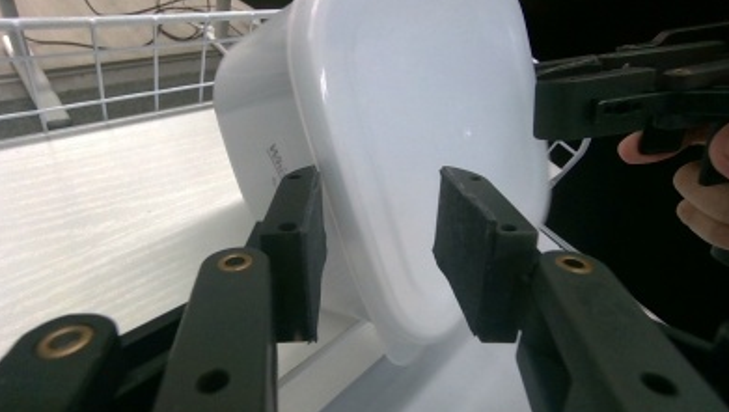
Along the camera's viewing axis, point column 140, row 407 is 5.9 centimetres out.
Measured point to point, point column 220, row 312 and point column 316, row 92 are 6.9 centimetres apart.
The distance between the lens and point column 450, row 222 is 9.7 centimetres.
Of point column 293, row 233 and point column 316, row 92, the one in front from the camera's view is point column 293, row 233.
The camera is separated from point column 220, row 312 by 5.9 centimetres.
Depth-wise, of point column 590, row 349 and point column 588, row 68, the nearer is point column 590, row 349.
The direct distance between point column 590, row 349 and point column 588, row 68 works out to 18.0 centimetres.
